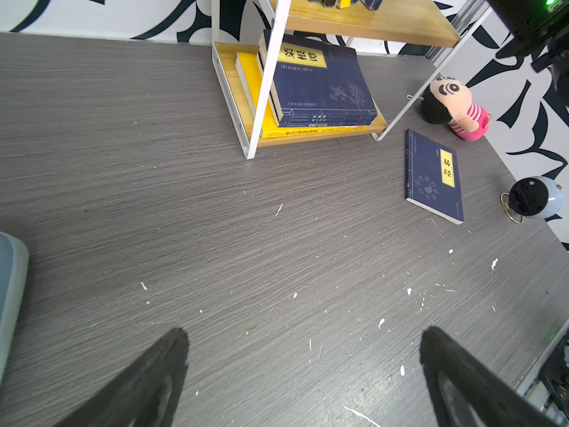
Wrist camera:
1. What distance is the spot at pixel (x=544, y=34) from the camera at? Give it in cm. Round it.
Estimated at 17 centimeters.
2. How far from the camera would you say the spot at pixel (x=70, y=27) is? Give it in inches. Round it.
Looks like 16 inches.
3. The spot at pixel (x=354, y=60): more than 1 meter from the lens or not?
no
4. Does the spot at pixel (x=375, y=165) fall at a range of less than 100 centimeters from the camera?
yes
